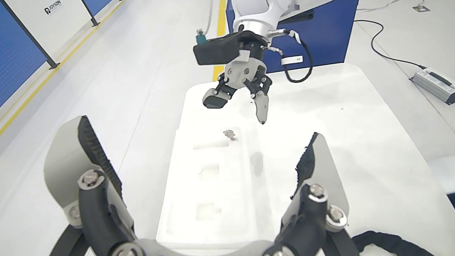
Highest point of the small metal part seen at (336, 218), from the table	37cm
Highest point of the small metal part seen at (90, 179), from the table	40cm
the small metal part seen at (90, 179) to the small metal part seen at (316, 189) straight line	9cm
